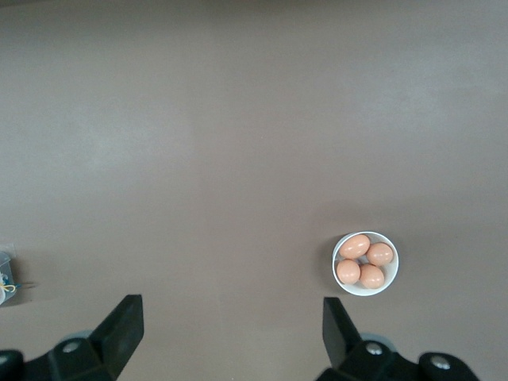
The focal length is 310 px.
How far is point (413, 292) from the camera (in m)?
0.591
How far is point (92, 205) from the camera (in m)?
0.576
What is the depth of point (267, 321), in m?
0.599
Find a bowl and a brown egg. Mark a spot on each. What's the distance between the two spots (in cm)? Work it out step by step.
Bowl: pixel (357, 289), depth ≈ 54.6 cm
Brown egg: pixel (379, 254), depth ≈ 53.8 cm
Gap in the image plane ≈ 7.4 cm
Depth gap = 54.6 - 53.8 = 0.8 cm
Straight-line distance = sqrt(gap in the image plane^2 + depth gap^2) = sqrt(7.4^2 + 0.8^2) = 7.4 cm
